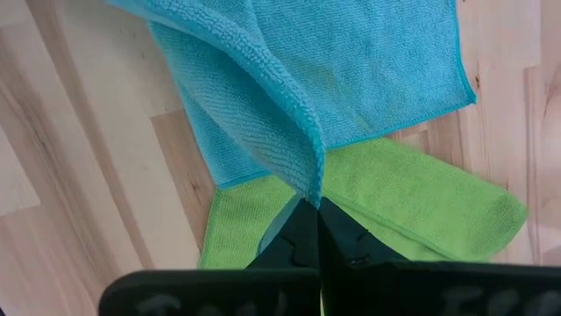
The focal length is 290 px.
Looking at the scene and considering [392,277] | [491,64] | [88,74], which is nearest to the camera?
[392,277]

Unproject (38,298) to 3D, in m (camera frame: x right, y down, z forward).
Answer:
(-0.180, 0.102, 0.208)

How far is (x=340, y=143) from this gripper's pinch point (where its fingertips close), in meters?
0.131

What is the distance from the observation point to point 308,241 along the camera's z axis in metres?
0.073

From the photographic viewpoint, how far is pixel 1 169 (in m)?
0.186

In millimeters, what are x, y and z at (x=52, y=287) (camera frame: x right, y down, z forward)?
(-170, 95, 209)

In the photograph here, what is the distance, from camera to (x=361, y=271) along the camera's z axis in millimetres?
56

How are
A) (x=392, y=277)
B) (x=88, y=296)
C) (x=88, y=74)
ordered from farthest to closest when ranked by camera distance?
(x=88, y=296)
(x=88, y=74)
(x=392, y=277)

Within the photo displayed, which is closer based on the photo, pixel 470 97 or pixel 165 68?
pixel 165 68

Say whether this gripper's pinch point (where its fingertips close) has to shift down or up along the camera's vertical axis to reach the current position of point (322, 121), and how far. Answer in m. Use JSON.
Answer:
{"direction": "up", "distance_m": 0.049}

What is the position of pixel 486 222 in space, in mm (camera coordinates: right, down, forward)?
(210, 64, 286)

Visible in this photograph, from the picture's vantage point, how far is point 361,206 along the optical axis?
0.817 feet

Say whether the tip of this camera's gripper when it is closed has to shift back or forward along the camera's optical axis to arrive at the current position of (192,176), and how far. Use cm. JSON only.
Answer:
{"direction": "forward", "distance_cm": 10.7}

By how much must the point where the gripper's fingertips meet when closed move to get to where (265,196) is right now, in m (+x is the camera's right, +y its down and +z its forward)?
(-0.023, 0.011, 0.118)

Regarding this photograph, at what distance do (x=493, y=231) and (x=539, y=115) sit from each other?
0.415ft

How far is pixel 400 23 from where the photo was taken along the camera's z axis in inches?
8.99

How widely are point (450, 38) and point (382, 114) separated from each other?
0.090 metres

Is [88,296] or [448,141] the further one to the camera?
[448,141]

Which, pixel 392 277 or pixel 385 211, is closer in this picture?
pixel 392 277

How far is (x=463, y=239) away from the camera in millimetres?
284

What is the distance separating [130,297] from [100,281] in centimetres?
23.0

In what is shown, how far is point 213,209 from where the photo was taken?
223mm

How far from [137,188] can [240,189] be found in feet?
0.249

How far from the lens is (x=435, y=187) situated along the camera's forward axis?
264mm

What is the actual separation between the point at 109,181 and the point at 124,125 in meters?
0.042

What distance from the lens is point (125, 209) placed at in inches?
8.26
